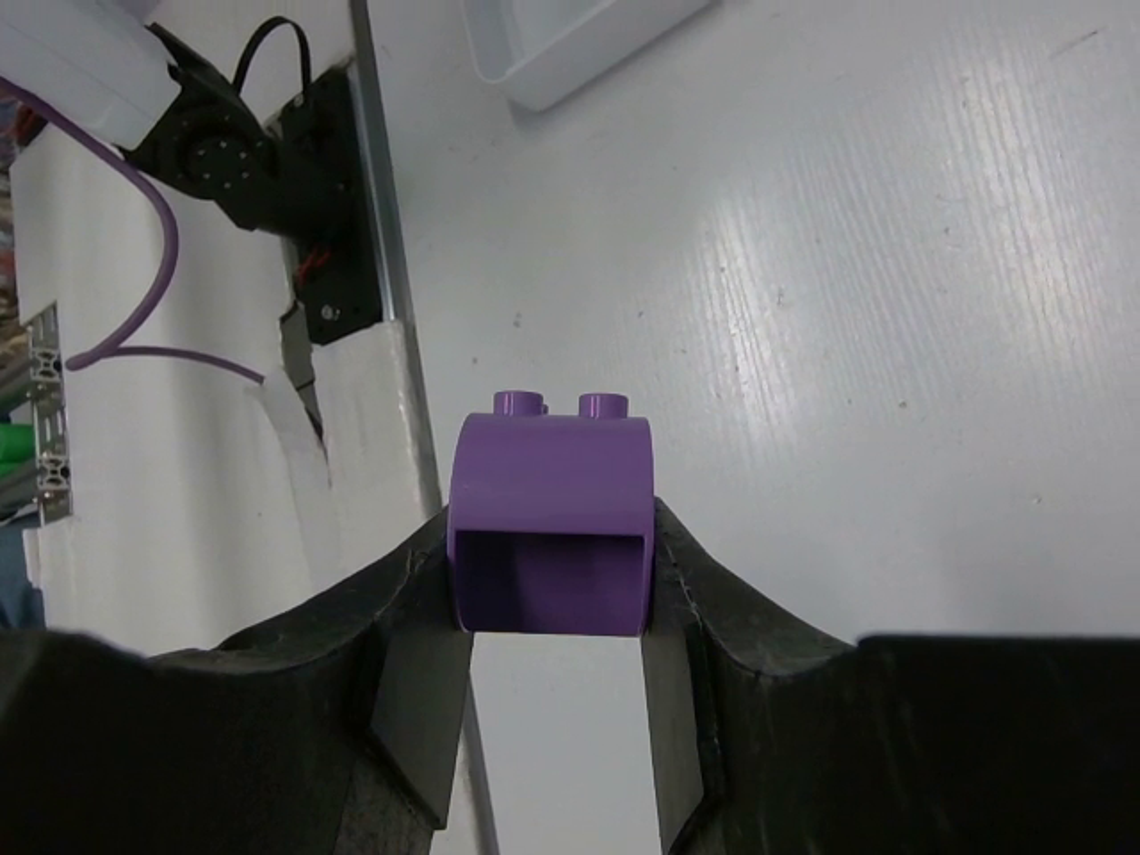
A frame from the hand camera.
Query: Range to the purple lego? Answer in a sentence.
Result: From where the picture was taken, the purple lego is about 10.6 cm away.
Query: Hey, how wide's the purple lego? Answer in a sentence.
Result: The purple lego is roughly 3.1 cm across.
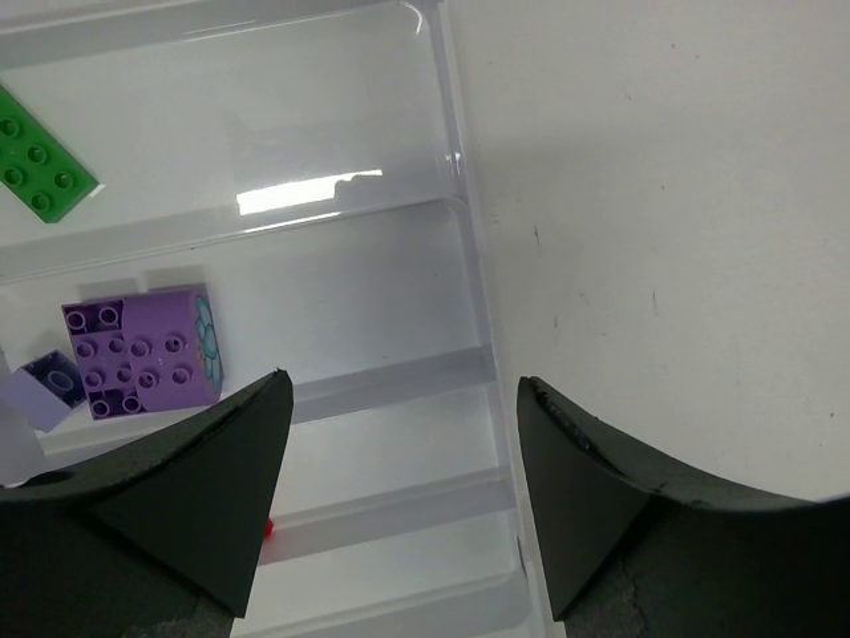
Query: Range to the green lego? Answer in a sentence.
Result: From where the picture was taken, the green lego is about 25.7 cm away.
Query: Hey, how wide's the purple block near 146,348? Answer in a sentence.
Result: The purple block near 146,348 is roughly 6.9 cm across.
